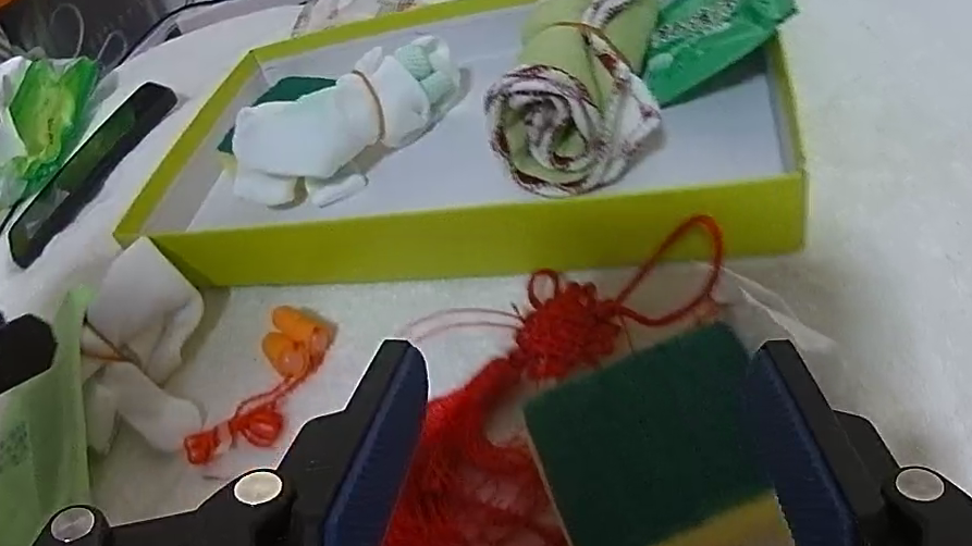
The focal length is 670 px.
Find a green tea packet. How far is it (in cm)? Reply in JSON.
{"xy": [739, 2], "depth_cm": 25.5}
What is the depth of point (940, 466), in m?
0.140
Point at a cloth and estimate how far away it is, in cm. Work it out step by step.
Pixel: (570, 115)
Endpoints: (496, 80), (640, 78)
Size in the image = √((640 − 496)² + (80 − 78)²) = 144 px
Actual size ≈ 4.8 cm
Distance from the camera = focal length × actual size / size in the image = 670 × 4.8 / 144 = 22.3 cm
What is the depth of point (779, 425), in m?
0.092
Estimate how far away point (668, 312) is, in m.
0.191
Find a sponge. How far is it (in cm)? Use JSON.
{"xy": [654, 479], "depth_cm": 13.1}
